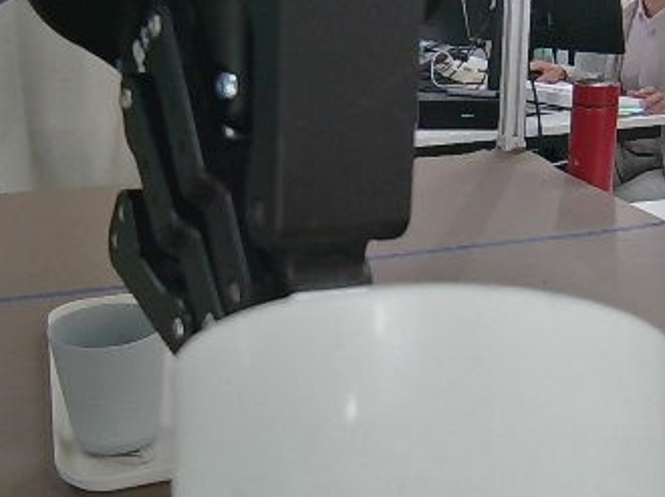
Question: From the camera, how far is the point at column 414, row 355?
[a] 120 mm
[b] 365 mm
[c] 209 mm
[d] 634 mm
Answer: a

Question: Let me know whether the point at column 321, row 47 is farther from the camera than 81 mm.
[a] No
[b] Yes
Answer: b

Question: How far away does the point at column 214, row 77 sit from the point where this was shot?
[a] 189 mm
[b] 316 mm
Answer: a

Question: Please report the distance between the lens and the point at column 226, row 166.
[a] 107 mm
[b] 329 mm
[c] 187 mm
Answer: c

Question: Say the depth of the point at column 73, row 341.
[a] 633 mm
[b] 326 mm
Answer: a

